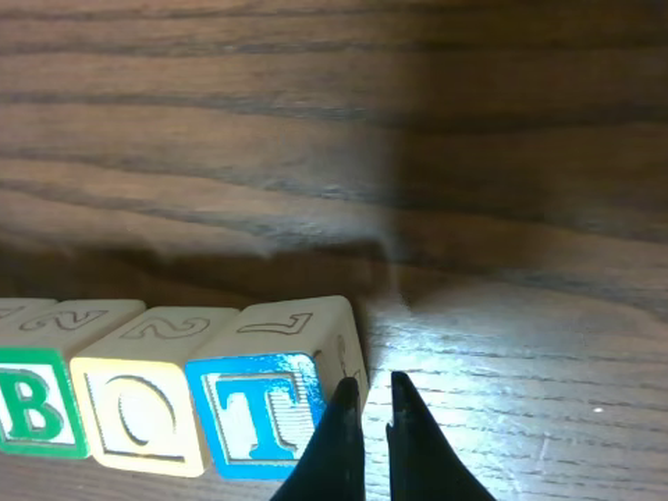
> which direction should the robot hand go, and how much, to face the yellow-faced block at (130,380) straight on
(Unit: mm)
51 mm left, then 4 mm up
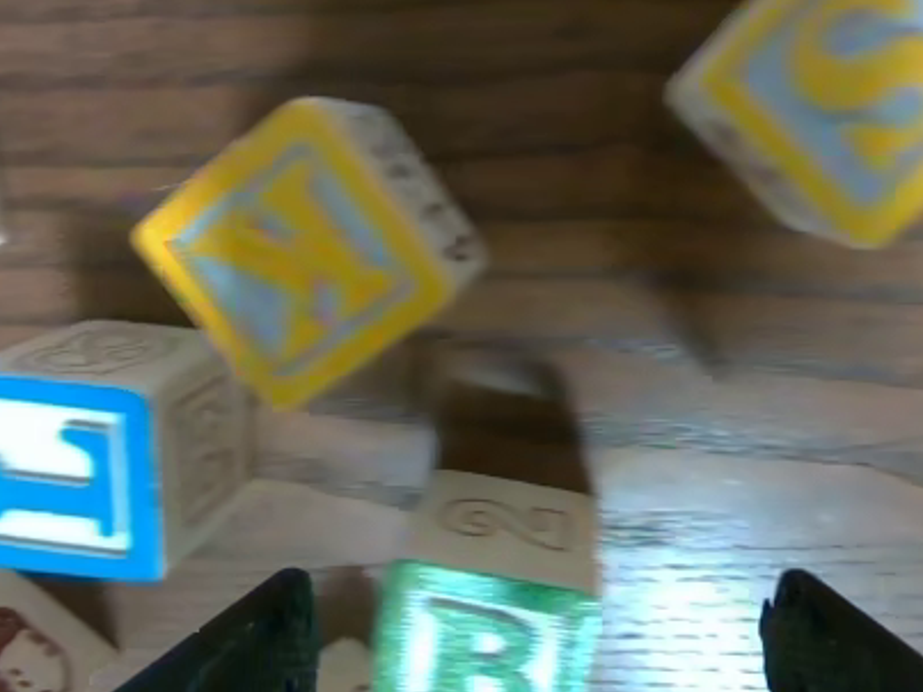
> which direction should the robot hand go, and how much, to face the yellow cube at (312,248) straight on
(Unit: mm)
26 mm left, then 43 mm up
